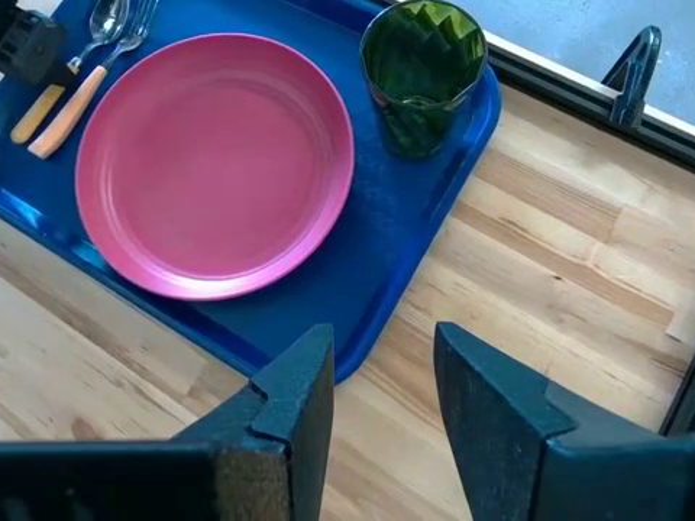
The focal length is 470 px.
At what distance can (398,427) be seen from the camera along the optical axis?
389 millimetres

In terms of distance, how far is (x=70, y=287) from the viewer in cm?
43.9

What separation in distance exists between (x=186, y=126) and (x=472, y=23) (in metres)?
0.273

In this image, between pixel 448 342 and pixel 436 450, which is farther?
pixel 436 450

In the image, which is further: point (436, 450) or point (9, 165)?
point (9, 165)

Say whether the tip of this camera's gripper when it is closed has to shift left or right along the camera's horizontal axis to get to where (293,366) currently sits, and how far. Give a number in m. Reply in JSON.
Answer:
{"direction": "left", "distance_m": 0.019}

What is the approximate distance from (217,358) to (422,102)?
0.950ft

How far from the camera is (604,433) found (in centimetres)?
6.0

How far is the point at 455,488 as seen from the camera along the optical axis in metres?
0.375

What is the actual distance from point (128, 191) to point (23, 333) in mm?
164

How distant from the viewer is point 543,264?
410 mm

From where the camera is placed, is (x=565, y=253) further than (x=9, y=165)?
No

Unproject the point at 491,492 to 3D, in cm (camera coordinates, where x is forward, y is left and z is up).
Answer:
(7.6, -2.3, -3.8)

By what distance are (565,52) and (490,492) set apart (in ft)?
5.171

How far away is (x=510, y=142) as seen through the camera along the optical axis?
0.436 m

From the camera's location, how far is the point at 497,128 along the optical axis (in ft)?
1.443

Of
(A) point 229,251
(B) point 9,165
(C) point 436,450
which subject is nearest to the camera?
(C) point 436,450

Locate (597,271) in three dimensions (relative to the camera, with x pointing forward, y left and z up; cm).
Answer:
(40.4, -21.5, -0.9)

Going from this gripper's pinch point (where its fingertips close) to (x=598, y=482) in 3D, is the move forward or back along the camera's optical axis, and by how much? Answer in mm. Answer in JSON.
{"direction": "back", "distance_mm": 59}

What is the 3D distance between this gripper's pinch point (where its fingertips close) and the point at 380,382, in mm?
301

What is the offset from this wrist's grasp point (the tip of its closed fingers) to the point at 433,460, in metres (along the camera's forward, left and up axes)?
(0.272, -0.060, -0.144)

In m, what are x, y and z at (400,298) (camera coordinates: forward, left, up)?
(0.412, -0.046, -0.033)

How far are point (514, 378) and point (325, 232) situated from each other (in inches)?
12.51

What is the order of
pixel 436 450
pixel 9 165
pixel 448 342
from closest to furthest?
pixel 448 342, pixel 436 450, pixel 9 165

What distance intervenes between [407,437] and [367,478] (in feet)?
0.152

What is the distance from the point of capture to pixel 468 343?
9.3 centimetres

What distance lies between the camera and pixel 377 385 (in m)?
0.397
